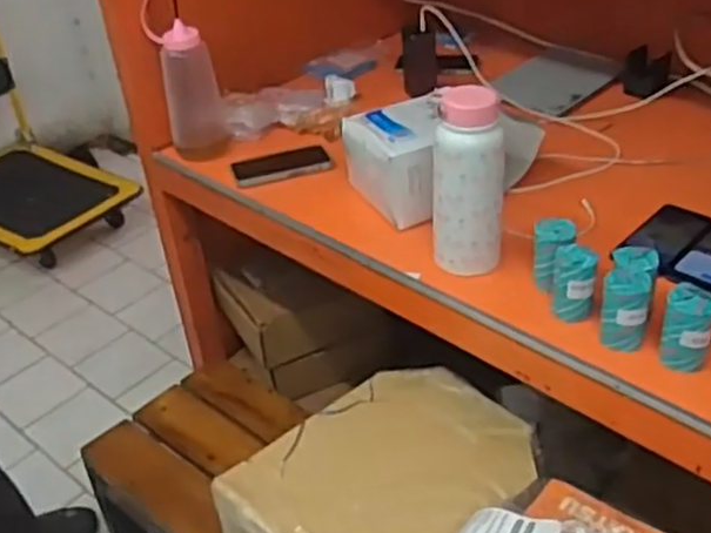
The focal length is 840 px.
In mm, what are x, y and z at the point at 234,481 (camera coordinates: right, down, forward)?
(-147, 262, 1041)

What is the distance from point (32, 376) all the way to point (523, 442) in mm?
1529

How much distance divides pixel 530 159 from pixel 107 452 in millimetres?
831

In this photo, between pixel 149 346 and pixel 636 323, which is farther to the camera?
pixel 149 346

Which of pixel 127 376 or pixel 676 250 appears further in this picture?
pixel 127 376

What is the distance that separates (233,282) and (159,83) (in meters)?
0.41

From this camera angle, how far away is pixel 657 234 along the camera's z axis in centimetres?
111.7

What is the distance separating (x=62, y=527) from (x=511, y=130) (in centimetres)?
118.9

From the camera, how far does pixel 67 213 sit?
8.609ft

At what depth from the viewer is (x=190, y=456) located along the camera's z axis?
136.8 centimetres

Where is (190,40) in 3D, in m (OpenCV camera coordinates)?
(-0.261, -0.359, 1.327)

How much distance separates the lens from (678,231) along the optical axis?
111.1cm

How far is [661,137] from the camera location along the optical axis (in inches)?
53.91

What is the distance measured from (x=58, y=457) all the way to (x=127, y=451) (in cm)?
62.2

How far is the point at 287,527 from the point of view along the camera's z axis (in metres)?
0.99

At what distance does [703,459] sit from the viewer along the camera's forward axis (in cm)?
87.8

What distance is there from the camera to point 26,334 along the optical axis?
7.573ft

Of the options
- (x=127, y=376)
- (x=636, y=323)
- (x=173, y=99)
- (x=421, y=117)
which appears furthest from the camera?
(x=127, y=376)

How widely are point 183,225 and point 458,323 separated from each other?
26.07 inches

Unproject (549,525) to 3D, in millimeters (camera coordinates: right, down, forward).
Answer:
(199, 265, 872)

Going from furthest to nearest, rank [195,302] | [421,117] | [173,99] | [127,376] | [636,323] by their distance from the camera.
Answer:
[127,376] > [195,302] > [173,99] > [421,117] > [636,323]

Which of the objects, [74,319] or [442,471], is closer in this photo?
[442,471]

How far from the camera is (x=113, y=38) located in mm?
1378
